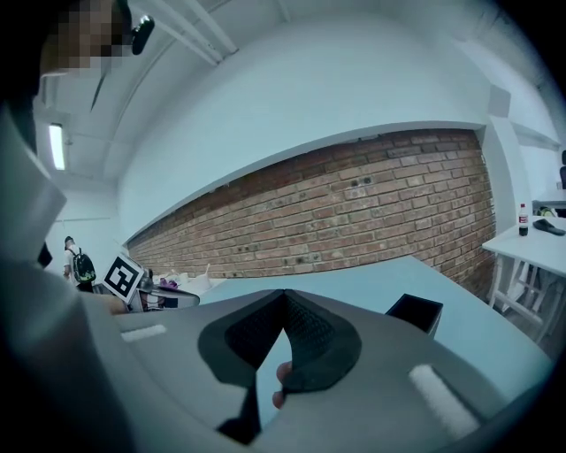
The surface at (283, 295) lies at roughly 100 millimeters from the camera.
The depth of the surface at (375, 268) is 550 millimeters.
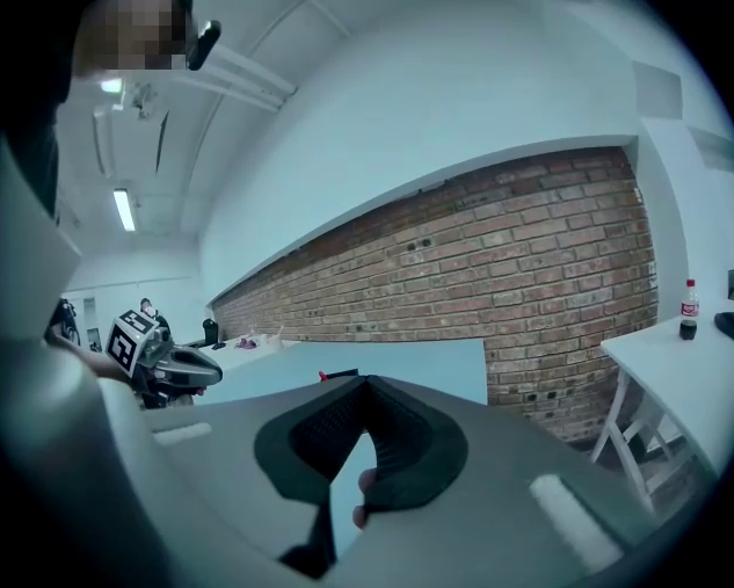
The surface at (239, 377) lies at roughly 685 millimeters from the camera.
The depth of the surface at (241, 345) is 1306 millimeters.
